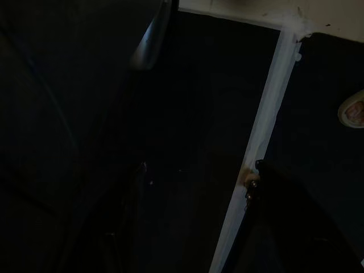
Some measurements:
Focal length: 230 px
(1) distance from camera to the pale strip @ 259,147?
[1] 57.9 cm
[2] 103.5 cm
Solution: 1
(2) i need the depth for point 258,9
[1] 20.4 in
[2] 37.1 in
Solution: 1
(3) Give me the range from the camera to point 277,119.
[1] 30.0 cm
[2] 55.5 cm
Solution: 2
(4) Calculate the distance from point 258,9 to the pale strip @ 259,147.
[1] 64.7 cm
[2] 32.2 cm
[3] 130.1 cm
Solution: 2
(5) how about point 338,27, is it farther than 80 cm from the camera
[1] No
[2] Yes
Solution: 1
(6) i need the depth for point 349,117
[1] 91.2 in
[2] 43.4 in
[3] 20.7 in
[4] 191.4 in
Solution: 3
